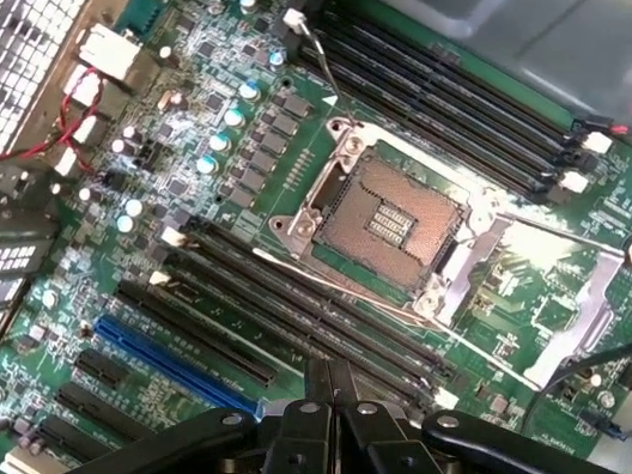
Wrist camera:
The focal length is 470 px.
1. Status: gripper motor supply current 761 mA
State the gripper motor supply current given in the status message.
761 mA
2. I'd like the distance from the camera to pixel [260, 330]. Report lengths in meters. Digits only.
0.234
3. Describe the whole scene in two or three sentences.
A green circuit board fills most of the view, with an open processor socket near the middle and long black slots on either side of it. One blue slot and several shorter black ones are at the lower left, and red wires run along the left edge. Black gripper fingers reach in from the bottom.
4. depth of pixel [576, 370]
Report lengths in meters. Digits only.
0.215
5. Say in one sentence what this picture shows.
A robot gripper is held over a green computer motherboard whose CPU socket is open and empty.
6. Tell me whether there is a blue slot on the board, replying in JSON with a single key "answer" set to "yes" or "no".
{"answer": "yes"}
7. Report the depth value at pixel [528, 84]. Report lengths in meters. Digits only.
0.231
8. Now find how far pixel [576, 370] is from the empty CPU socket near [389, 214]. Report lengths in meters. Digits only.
0.109
